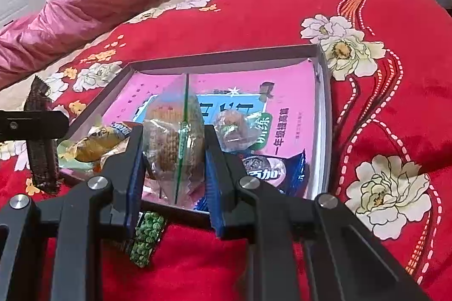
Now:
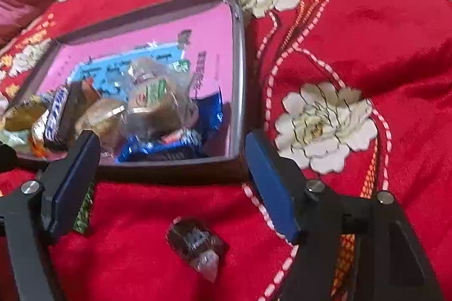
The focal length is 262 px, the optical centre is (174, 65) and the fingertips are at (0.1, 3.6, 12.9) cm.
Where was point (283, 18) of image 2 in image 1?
[362, 86]
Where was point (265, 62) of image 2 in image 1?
[345, 129]
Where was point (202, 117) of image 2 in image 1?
[287, 177]
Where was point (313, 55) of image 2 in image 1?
[387, 128]
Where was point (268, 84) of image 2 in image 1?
[346, 152]
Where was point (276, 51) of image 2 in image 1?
[356, 120]
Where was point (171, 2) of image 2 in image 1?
[255, 51]
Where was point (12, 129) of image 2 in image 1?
[83, 159]
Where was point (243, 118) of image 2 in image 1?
[323, 182]
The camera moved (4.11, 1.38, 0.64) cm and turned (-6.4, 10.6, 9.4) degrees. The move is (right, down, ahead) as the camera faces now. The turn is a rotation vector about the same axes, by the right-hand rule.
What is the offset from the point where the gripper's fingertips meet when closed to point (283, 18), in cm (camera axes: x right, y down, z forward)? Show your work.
In image 1: (362, 86)
Lens distortion: too large to triangulate
Depth by eye ≈ 25.4 cm
Right of the camera ≈ 11.4 cm
Down from the camera ≈ -5.0 cm
From the fingertips = (right, down, depth) - fingertips = (11.4, -5.0, 25.4) - (0.1, 3.6, 12.9) = (11.3, -8.6, 12.5) cm
Between the fingers? no
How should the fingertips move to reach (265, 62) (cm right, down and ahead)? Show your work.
In image 1: (345, 129)
Lens distortion: too large to triangulate
Depth by eye ≈ 21.4 cm
Right of the camera ≈ 7.8 cm
Down from the camera ≈ -0.3 cm
From the fingertips = (right, down, depth) - fingertips = (7.8, -0.3, 21.4) - (0.1, 3.6, 12.9) = (7.7, -3.9, 8.5) cm
Between the fingers? no
